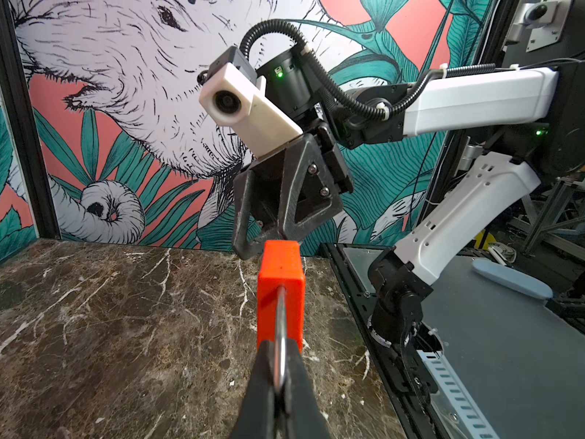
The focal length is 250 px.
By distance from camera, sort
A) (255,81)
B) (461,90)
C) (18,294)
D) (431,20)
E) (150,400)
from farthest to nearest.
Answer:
(431,20) → (18,294) → (150,400) → (461,90) → (255,81)

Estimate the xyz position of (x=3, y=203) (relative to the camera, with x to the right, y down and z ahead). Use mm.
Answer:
(-624, -31, 489)

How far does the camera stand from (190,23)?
48.4 centimetres

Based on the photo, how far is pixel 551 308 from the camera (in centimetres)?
63.0

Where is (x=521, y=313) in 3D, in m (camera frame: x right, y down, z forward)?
(0.518, 0.199, 0.601)

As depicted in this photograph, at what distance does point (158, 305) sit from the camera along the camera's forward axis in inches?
17.45

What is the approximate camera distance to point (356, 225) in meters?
0.736

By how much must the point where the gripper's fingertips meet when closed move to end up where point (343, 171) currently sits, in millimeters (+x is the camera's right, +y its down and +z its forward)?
(51, -89, 126)

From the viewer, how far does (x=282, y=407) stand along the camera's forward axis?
0.224 feet

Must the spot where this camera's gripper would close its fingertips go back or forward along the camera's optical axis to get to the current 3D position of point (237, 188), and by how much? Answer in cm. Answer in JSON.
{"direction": "forward", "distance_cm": 11.9}

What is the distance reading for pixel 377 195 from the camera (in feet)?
2.321

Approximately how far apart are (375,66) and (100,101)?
0.630 m

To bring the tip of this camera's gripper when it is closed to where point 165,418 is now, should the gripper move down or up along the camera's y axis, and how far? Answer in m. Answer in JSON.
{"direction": "down", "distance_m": 0.179}

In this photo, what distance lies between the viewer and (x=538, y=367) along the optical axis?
47.0 cm

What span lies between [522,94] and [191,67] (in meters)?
0.559

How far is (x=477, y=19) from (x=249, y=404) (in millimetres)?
815

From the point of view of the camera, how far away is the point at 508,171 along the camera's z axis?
13.34 inches

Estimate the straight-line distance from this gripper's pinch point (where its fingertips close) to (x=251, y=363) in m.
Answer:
0.331

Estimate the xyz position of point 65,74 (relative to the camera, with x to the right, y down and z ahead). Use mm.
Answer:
(-484, -288, 485)

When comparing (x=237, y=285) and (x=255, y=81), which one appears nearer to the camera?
(x=255, y=81)

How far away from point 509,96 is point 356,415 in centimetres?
41.4

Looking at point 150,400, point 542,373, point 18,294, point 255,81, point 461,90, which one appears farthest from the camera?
point 542,373

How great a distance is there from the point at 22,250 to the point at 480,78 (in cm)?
85.3

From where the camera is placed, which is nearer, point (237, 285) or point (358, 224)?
point (237, 285)

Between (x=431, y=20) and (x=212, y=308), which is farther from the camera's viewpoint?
(x=431, y=20)

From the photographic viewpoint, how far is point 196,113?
55.0cm

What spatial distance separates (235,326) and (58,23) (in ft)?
2.143
